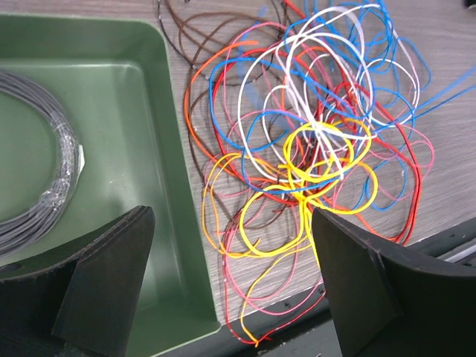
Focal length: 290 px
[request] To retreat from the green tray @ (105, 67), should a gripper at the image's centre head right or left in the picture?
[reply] Right.
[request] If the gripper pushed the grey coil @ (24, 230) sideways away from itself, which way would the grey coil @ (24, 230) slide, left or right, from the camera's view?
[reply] Left.
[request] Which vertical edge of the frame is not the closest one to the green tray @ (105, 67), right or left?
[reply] Right.
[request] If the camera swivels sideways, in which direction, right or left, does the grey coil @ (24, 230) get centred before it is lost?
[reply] Left.
